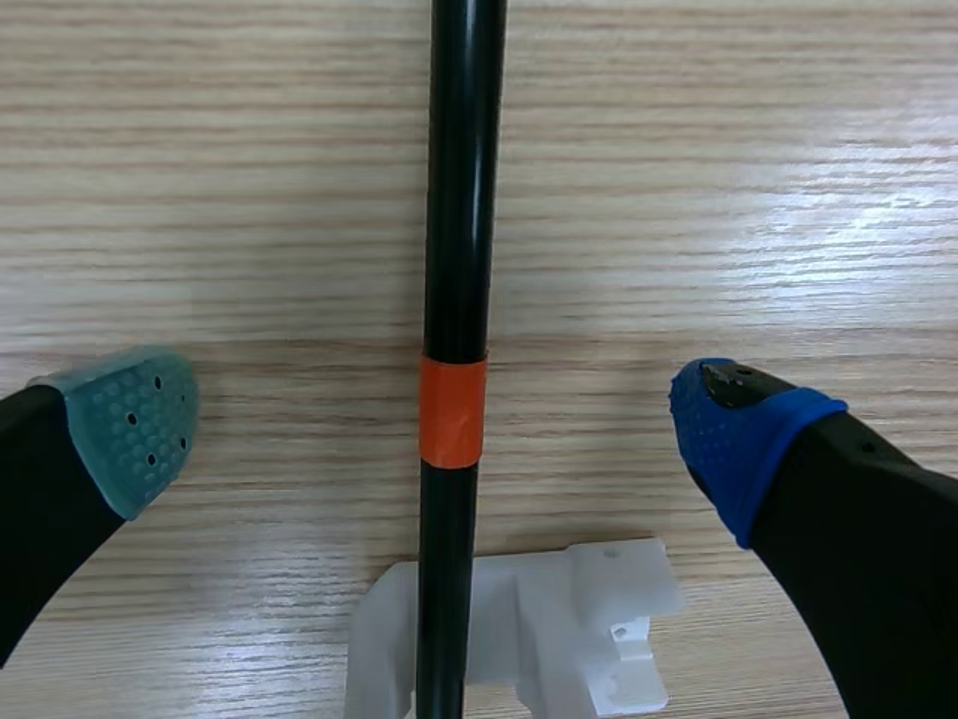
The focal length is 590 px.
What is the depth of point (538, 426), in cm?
15.2
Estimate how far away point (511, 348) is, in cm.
14.1
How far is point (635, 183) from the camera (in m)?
0.127
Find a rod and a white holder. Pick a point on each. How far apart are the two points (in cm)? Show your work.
Rod: at (457, 225), depth ~ 10.1 cm
White holder: at (515, 631), depth ~ 15.5 cm
Gap in the image plane ~ 9.7 cm
Depth gap = 15.5 - 10.1 = 5.4 cm
Distance = sqrt(gap in the image plane**2 + depth gap**2) = sqrt(9.7**2 + 5.4**2) = 11.1 cm
